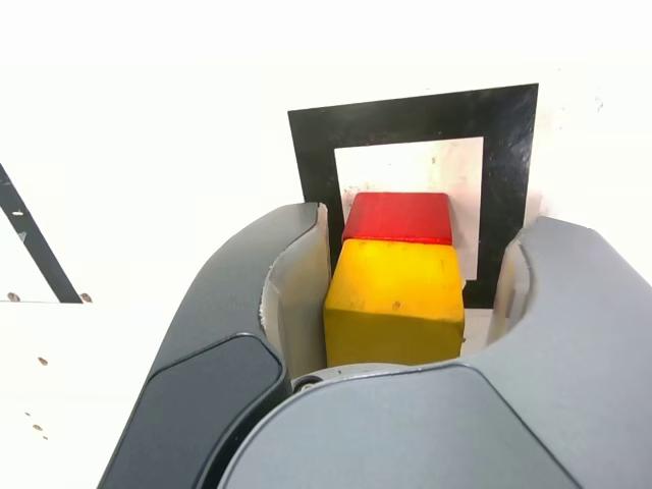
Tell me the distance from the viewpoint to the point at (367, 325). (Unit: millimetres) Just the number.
116
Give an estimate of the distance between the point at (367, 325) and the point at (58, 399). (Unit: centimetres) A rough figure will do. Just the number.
35
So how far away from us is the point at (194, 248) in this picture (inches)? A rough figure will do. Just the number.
9
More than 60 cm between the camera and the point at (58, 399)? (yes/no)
no
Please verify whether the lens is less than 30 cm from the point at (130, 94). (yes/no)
yes
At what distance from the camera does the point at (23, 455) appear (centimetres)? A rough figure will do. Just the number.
42
